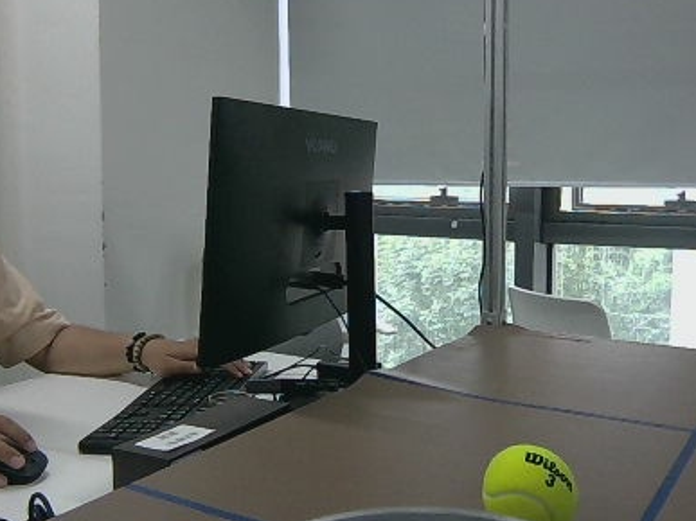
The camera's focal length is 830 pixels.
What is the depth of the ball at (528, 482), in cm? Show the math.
Real size ≈ 6.5 cm
Edge pixels: (486, 472), (575, 493)
Apparent size = √((575 - 486)² + (493 - 472)²) = 91 px
Distance from the camera = focal length × real size / apparent size = 830 × 6.5 / 91 = 59.3 cm
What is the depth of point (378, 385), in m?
1.014
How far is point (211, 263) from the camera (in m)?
0.949
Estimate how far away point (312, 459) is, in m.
0.772
